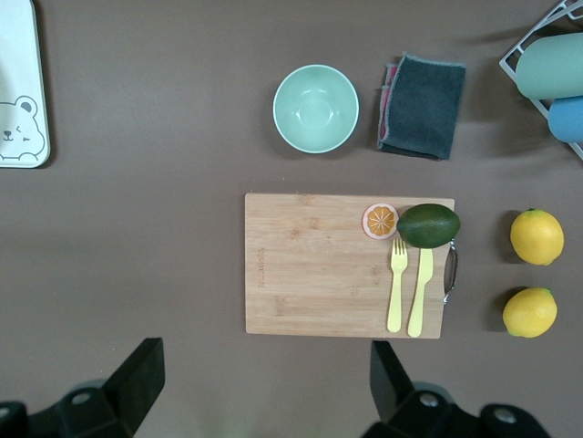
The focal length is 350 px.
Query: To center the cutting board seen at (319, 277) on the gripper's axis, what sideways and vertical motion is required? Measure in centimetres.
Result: To center the cutting board seen at (319, 277) on the tool axis, the gripper moves 6 cm to the right and 8 cm down.
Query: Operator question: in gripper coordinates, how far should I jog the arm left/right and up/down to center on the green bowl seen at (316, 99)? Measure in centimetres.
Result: The in-plane displacement from the gripper axis to the green bowl seen at (316, 99) amounts to 5 cm to the right and 20 cm up.
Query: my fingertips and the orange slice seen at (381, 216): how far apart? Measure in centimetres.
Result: I estimate 42 cm.
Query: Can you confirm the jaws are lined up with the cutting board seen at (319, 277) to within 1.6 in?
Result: Nope
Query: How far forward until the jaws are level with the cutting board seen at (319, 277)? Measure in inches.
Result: About 16 in.
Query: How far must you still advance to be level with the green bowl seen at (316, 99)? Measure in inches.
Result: It's 15 in.
